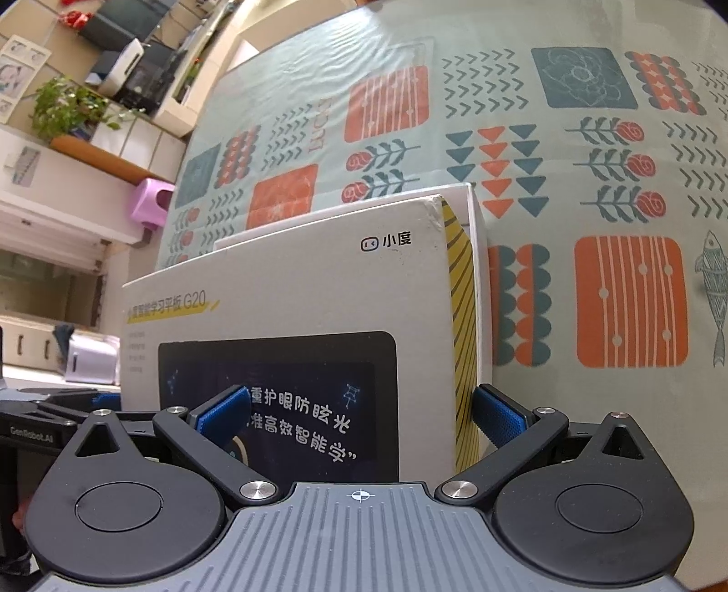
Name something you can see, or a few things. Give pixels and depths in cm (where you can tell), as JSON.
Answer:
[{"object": "tray", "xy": [473, 219], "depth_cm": 19.5}, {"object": "lid", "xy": [295, 292], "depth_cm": 12.8}, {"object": "cloth", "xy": [592, 181], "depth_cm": 21.9}, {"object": "plant", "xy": [69, 109]}, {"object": "purple stool", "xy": [150, 200], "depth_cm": 185.3}]

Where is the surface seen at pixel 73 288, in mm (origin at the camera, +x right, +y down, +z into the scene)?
(-3422, -275, 2996)

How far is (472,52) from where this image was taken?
0.955 ft

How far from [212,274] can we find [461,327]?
114mm

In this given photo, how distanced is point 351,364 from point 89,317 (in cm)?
367.5

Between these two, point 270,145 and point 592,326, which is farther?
point 270,145

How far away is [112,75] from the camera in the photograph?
137.2 cm

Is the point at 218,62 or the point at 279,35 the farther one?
the point at 218,62

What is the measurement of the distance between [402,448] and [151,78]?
113.13 inches

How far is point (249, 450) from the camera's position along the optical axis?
0.439 feet

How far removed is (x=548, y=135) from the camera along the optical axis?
0.24 m

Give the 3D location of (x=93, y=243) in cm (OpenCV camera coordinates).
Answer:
(-258.2, -65.6, 251.8)

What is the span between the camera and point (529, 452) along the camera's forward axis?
0.217 ft

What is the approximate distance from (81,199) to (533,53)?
245.1 centimetres

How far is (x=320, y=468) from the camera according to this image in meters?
0.12

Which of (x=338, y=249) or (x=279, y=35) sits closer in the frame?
(x=338, y=249)

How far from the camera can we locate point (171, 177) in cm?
202.9

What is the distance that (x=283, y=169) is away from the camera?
0.39m
